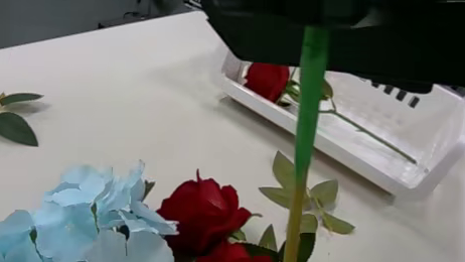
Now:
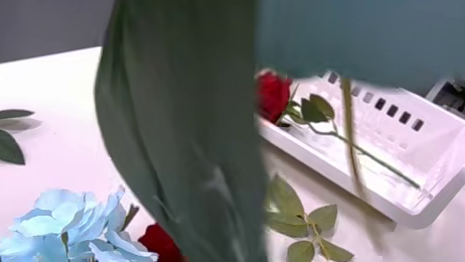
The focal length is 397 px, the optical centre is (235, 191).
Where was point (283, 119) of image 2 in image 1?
[283, 98]
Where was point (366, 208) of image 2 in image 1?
[365, 182]
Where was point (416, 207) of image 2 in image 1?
[413, 181]
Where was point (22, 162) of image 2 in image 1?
[35, 144]
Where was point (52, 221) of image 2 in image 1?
[80, 193]
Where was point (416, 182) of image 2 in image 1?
[412, 158]
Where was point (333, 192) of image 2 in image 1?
[333, 168]
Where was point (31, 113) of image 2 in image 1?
[40, 96]
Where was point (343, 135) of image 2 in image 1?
[342, 113]
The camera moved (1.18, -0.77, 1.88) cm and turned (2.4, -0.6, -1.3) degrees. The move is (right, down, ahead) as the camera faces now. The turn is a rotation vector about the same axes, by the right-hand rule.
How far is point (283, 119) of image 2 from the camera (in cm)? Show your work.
Same point in image 1: (283, 98)
Lens distortion: small
Without the rotation = (283, 98) rotated by (-2.4, 0.6, 1.3) degrees = (289, 116)
Parallax in x = 289 − 283 = 6 px, too small to triangulate
Estimated depth ≈ 66.2 cm
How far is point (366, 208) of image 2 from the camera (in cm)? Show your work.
Same point in image 1: (365, 182)
Lens distortion: small
Without the rotation = (365, 182) rotated by (-2.4, 0.6, 1.3) degrees = (370, 202)
Parallax in y = 202 − 208 = -6 px, too small to triangulate
Estimated depth ≈ 55.0 cm
